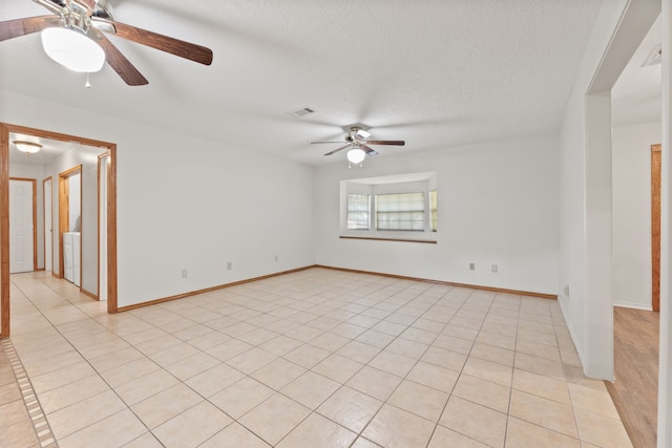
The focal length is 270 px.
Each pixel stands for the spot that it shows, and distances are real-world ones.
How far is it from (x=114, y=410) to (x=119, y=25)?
233 centimetres

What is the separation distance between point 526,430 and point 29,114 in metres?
5.18

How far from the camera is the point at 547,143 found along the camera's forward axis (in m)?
4.13

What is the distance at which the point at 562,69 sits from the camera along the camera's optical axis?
242cm

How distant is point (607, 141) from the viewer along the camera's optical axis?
6.70ft

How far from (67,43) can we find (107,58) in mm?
365

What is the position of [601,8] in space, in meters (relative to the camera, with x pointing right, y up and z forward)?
(1.67, 1.36, 1.72)

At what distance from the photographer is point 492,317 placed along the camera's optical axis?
133 inches

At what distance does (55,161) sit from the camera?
5.80 metres

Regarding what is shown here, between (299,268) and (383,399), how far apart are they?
4719 millimetres

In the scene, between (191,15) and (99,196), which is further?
(99,196)

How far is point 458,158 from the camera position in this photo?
4.88 m

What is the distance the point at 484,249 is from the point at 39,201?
9.70m

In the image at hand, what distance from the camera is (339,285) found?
5.01 metres

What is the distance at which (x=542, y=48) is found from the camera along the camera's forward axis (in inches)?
83.9

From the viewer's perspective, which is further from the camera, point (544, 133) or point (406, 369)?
point (544, 133)

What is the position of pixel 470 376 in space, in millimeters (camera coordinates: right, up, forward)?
(1054, -1190, 2141)

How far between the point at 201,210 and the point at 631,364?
210 inches

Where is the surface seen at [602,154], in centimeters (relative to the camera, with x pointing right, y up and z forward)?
(199, 52, 205)

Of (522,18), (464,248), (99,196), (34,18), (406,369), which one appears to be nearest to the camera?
(34,18)

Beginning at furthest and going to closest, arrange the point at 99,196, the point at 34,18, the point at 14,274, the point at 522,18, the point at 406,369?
the point at 14,274 → the point at 99,196 → the point at 406,369 → the point at 522,18 → the point at 34,18

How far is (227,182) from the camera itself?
485cm

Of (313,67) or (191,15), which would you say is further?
(313,67)
